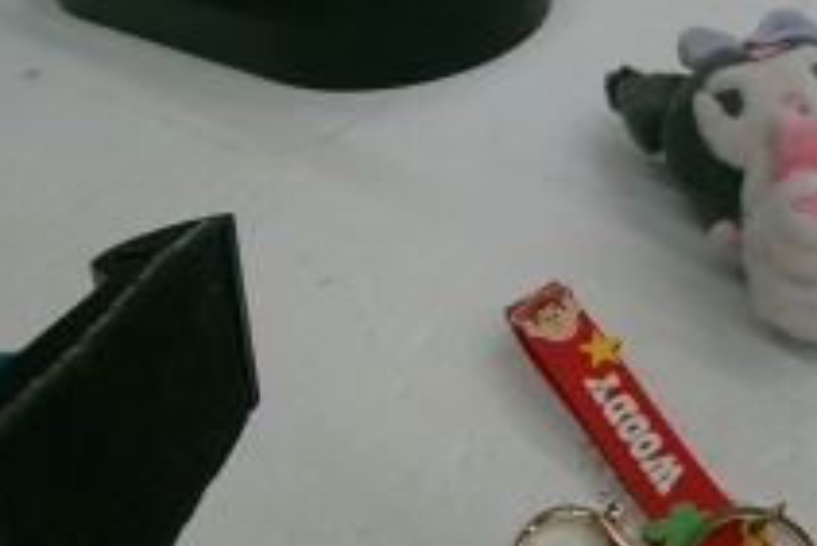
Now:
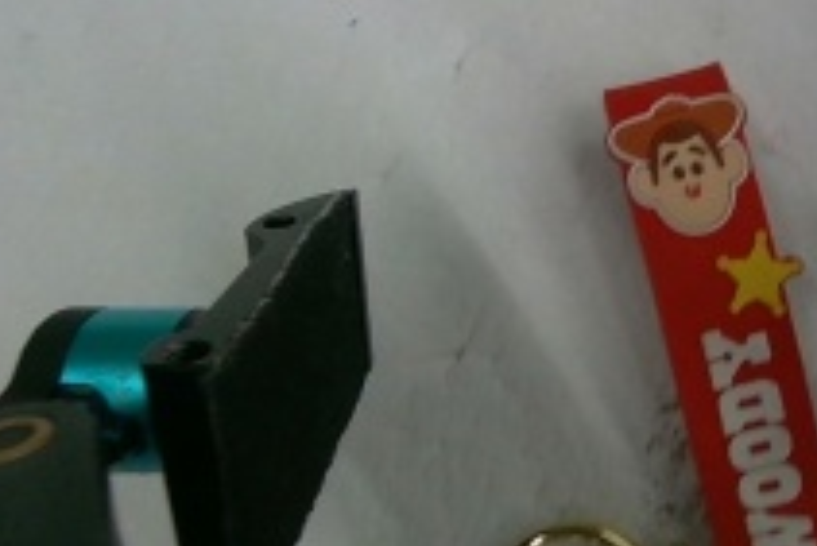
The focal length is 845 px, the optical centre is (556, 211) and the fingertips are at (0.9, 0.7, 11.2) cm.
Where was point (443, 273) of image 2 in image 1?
[445, 423]
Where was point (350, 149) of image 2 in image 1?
[379, 386]
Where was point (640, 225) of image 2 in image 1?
[537, 344]
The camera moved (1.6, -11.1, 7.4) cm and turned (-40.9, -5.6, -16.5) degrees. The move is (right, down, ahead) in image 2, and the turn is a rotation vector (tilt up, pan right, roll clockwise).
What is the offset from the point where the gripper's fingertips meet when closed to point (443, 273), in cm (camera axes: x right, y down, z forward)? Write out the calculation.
In image 1: (445, 423)
Lens distortion: small
Corrected for the turn = (445, 423) rotated by (40.9, 5.6, 16.5) degrees = (559, -240)
Disparity in y = -240 − 273 = -513 px
Pixels from centre = -240 − 211 = -451 px
Depth = (focal length × move down − pixels from centre × move ahead) ÷ disparity = (845 × (-11.1) − (-451) × 7.4) ÷ (-513) = (-9379.5 − (-3337.4)) ÷ (-513) = -6042.1 ÷ (-513) = 11.8 cm
Right of the camera = (x − centre x) × depth ÷ focal length = (443 − 556) × 11.8 ÷ 845 = -1.6 cm
Down from the camera = (y − centre y) × depth ÷ focal length = (273 − 211) × 11.8 ÷ 845 = 0.9 cm
From the fingertips = (right, down, depth) − fingertips = (-1.6, 0.9, 11.8) − (0.9, 0.7, 11.2) = (-2.5, 0.2, 0.6) cm
Between the fingers? maybe
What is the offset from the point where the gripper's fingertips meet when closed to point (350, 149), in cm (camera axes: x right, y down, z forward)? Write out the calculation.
In image 1: (379, 386)
Lens distortion: small
Corrected for the turn = (379, 386) rotated by (40.9, 5.6, 16.5) degrees = (498, -307)
Disparity in y = -307 − 149 = -456 px
Pixels from centre = -307 − 211 = -518 px
Depth = (focal length × move down − pixels from centre × move ahead) ÷ disparity = (845 × (-11.1) − (-518) × 7.4) ÷ (-456) = (-9379.5 − (-3833.2)) ÷ (-456) = -5546.3 ÷ (-456) = 12.2 cm
Right of the camera = (x − centre x) × depth ÷ focal length = (350 − 556) × 12.2 ÷ 845 = -3.0 cm
Down from the camera = (y − centre y) × depth ÷ focal length = (149 − 211) × 12.2 ÷ 845 = -0.9 cm
From the fingertips = (right, down, depth) − fingertips = (-3.0, -0.9, 12.2) − (0.9, 0.7, 11.2) = (-3.9, -1.6, 1.0) cm
Between the fingers? maybe
